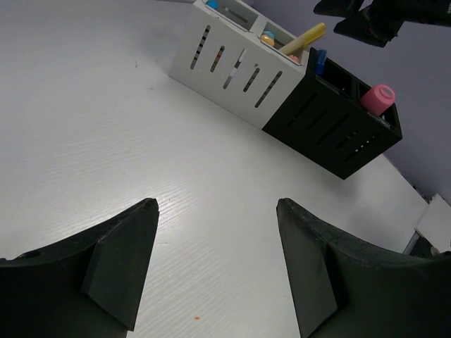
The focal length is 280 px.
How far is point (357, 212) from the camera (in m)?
0.491
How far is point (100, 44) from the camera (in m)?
0.440
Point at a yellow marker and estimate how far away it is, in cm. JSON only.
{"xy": [317, 32], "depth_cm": 42.9}
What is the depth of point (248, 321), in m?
0.300
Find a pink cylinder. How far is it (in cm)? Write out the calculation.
Pixel: (378, 100)
Opposite edges: (370, 89), (387, 108)
Size in the image = √((387 − 370)² + (108 − 89)²) = 25 px
Actual size ≈ 4.2 cm
Depth = focal length × actual size / size in the image = 280 × 4.2 / 25 = 47.0 cm
